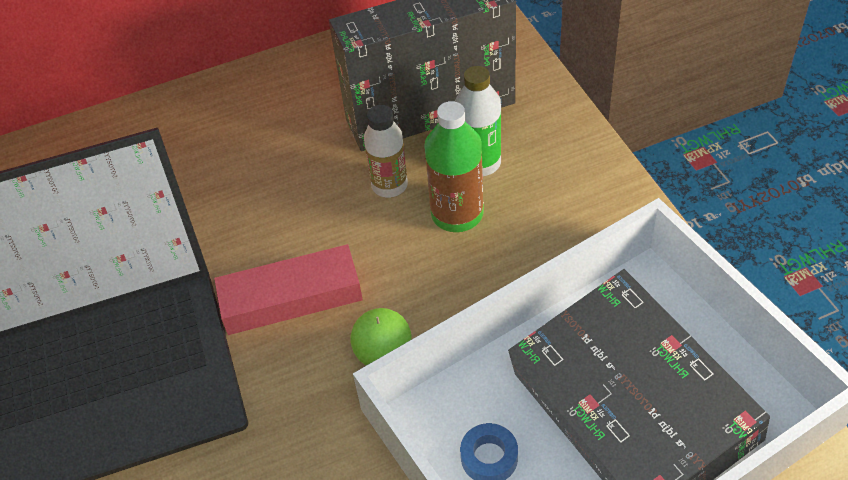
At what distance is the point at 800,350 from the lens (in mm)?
1017

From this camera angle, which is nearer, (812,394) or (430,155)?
(812,394)

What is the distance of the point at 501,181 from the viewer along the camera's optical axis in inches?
49.92

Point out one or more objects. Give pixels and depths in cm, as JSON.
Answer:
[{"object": "box", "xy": [421, 57], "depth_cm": 123.1}]

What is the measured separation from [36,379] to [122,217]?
202 millimetres

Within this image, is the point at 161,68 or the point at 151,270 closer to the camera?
the point at 151,270

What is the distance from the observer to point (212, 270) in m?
1.21

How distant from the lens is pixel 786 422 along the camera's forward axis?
40.75 inches

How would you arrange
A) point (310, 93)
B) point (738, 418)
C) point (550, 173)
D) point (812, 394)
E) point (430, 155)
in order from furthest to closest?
point (310, 93), point (550, 173), point (430, 155), point (812, 394), point (738, 418)

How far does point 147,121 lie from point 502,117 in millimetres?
482

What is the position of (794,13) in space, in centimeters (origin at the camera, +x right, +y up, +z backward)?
(83.7, 51.2, -228.1)

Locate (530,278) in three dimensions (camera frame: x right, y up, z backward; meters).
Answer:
(0.114, -0.041, -1.080)

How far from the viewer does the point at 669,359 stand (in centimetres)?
100.2

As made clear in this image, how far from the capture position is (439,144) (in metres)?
1.12

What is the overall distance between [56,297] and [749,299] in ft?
2.50

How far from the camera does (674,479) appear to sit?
0.94 m

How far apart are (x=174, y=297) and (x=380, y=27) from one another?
400mm

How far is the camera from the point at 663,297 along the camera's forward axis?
44.89 inches
